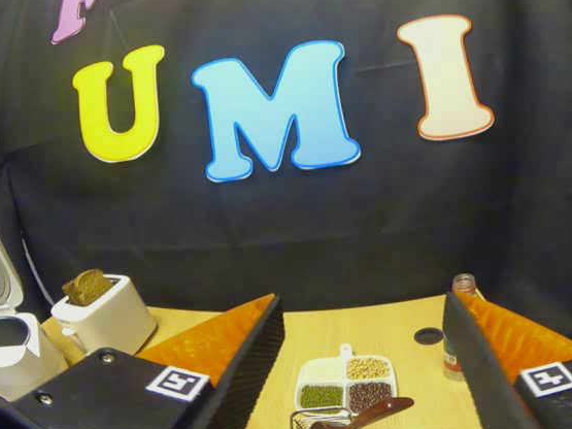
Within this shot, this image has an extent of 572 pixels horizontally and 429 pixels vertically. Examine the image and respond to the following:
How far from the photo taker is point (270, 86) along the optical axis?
0.665 m

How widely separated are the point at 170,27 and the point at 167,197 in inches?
18.84

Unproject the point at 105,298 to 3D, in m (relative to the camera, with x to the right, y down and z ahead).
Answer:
(-0.379, 0.208, 0.593)

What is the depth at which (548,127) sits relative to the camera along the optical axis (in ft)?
1.725

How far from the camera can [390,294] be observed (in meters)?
0.722

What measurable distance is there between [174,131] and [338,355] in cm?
63.8

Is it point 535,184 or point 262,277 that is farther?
point 262,277

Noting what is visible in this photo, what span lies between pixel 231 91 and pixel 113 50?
411 millimetres

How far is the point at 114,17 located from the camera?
0.696m

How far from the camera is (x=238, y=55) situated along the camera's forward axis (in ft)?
2.176

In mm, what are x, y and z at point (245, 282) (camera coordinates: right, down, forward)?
(-102, 186, 789)

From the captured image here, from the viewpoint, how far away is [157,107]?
2.390 ft

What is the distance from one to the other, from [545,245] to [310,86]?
26.77 inches

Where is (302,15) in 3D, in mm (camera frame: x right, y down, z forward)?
(14, -495, 616)

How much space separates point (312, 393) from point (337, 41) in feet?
2.497

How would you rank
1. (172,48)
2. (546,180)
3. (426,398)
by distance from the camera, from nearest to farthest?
(426,398) → (546,180) → (172,48)

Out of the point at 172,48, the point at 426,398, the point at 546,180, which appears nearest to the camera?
the point at 426,398

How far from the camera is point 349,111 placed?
0.646m

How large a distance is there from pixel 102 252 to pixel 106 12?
0.772 m

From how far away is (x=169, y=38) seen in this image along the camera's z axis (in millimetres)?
685

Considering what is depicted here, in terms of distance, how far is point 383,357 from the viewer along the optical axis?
500 mm

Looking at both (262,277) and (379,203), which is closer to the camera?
(379,203)

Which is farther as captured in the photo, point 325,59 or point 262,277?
point 262,277
